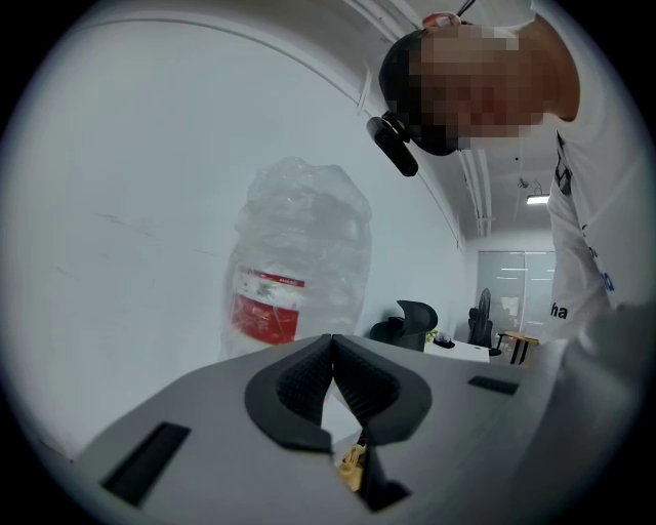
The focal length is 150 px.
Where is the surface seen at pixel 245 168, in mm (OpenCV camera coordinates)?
(-221, -243, 344)

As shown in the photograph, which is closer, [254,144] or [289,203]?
[289,203]

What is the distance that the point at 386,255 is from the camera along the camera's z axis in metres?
0.727

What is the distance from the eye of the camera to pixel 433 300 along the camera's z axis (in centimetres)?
123.0

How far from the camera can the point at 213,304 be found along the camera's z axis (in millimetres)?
301

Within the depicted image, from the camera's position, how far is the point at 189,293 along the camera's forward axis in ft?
0.884

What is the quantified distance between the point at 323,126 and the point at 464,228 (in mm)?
3831

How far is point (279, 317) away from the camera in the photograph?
0.183 metres

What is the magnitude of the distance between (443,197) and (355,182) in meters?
1.664

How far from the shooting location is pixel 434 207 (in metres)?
1.273

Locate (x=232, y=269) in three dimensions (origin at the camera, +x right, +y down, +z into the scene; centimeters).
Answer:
(-22.9, 2.1, 33.0)

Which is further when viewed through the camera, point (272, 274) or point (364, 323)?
point (364, 323)

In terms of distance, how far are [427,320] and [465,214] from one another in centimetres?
325.9

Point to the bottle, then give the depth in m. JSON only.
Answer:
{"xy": [302, 256], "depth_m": 0.193}

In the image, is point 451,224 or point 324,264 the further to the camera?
point 451,224

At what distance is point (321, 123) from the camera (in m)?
0.489

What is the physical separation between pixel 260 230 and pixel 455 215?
293.2 centimetres

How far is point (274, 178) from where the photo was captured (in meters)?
0.196
